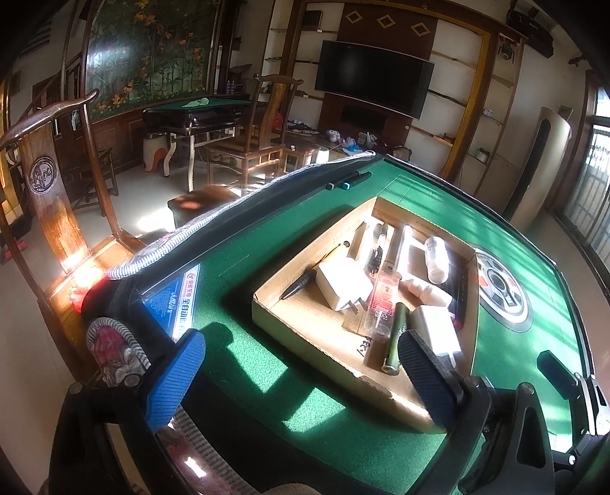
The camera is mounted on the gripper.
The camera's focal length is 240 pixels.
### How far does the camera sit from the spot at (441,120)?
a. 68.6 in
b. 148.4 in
a

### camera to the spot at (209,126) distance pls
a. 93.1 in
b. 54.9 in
b

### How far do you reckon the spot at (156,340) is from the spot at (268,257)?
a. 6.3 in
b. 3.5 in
a

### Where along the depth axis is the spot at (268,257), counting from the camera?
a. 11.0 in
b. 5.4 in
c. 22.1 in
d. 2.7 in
a

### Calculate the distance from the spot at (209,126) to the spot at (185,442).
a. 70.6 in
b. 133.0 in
a

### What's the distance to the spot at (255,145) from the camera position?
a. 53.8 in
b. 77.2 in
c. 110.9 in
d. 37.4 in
a

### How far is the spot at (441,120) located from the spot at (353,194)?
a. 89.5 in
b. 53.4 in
a

